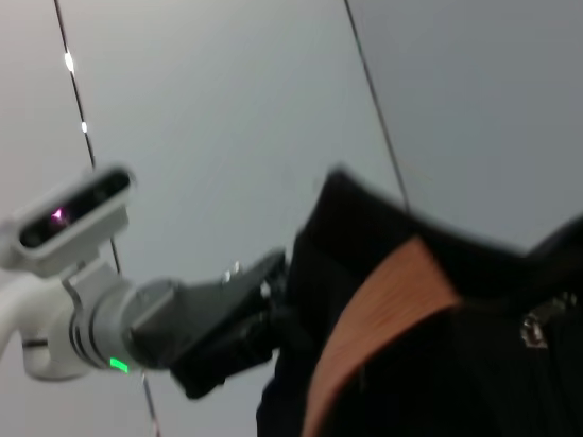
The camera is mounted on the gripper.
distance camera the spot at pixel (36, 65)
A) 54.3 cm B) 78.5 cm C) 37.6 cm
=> B) 78.5 cm
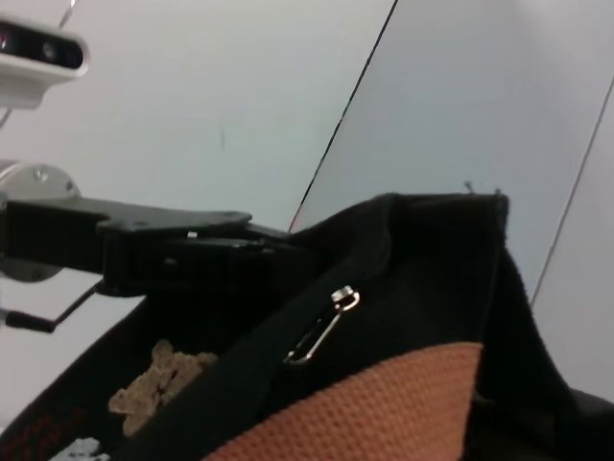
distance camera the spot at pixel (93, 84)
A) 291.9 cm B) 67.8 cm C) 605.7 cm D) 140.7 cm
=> B) 67.8 cm
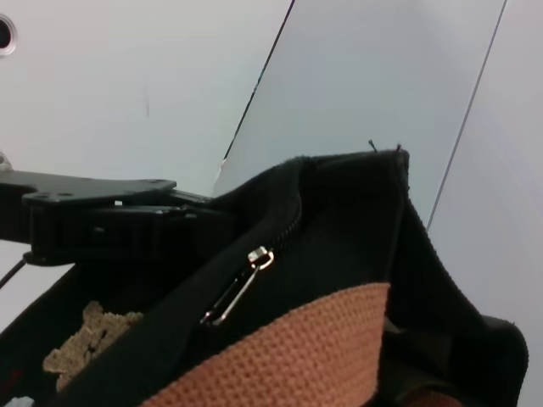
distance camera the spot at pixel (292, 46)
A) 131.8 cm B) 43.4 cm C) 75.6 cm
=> C) 75.6 cm
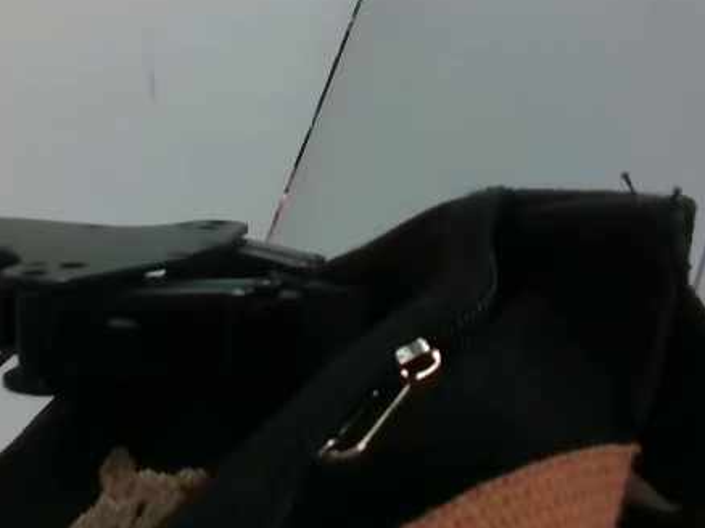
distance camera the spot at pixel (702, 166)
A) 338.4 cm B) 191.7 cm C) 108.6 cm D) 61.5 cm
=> D) 61.5 cm
